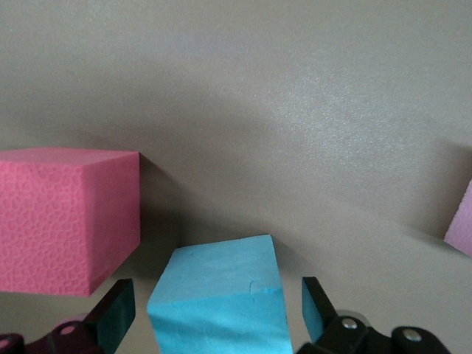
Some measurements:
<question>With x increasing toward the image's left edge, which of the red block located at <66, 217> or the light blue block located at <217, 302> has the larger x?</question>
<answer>The red block</answer>
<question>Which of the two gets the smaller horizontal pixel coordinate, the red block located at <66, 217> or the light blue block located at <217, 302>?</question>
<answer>The red block</answer>
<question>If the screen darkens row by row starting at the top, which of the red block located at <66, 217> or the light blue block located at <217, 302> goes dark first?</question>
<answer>The red block</answer>
